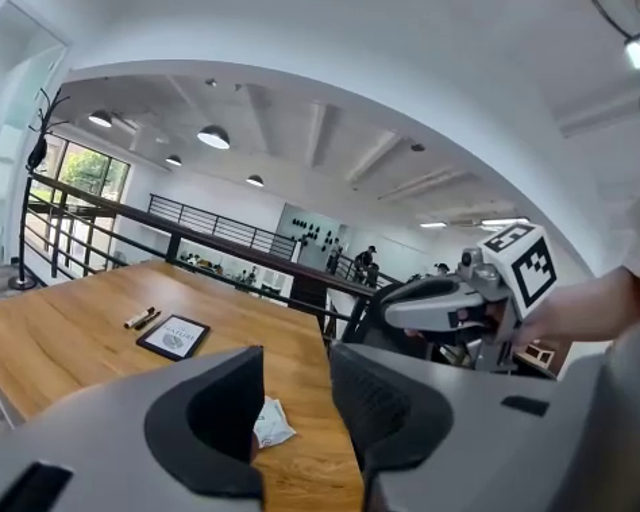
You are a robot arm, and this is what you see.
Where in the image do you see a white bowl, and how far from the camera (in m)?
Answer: white bowl not visible
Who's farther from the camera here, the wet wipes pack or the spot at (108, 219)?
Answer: the spot at (108, 219)
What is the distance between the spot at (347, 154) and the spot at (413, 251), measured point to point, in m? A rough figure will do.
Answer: 4.8 m
